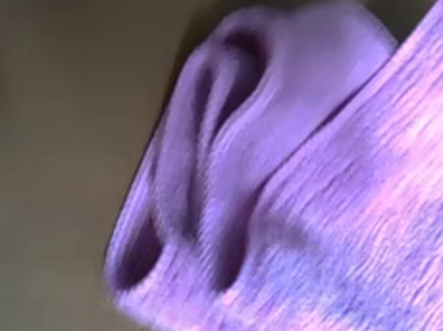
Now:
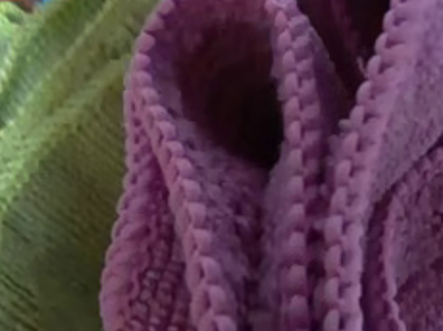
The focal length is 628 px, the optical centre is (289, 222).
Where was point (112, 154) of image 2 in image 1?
out of view
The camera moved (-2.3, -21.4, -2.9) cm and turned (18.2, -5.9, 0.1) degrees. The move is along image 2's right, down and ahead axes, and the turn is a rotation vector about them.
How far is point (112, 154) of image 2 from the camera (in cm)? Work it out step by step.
In image 1: out of view, so can't triangulate
Depth by eye ≈ 10.6 cm
